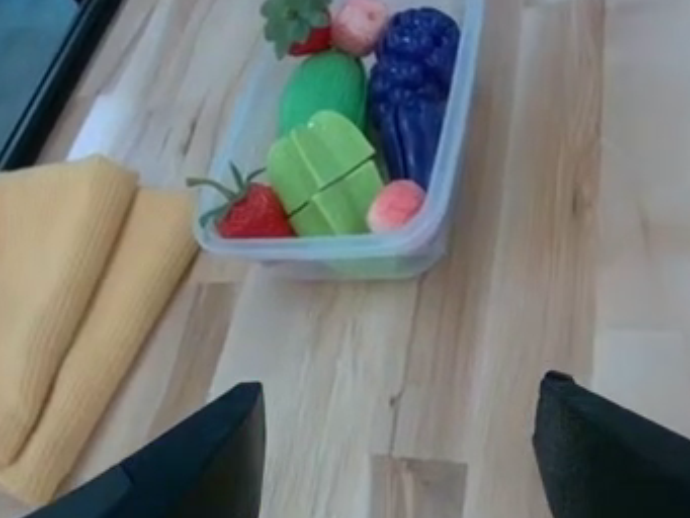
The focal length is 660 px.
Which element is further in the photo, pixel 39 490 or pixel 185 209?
pixel 185 209

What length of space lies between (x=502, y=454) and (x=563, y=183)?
129mm

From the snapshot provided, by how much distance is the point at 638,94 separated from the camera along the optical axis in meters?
0.316

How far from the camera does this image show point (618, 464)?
0.077 m

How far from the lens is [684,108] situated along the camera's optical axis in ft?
0.988

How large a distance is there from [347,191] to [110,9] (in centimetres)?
40.5

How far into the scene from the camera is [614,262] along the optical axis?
273mm

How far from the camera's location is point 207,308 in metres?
0.347

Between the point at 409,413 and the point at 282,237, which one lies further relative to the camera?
the point at 282,237

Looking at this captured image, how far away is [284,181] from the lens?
0.296 m

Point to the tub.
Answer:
(332, 251)

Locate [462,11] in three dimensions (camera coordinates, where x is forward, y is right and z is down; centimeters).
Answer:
(33.9, 5.9, -12.5)

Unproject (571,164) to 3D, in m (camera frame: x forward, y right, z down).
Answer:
(0.309, 0.105, -0.043)

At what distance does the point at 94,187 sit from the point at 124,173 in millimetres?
20

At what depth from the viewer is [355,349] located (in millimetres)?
299

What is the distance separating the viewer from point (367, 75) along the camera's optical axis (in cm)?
35.0

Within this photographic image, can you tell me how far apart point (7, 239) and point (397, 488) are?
0.935ft

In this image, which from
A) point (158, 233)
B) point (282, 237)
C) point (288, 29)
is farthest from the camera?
point (158, 233)
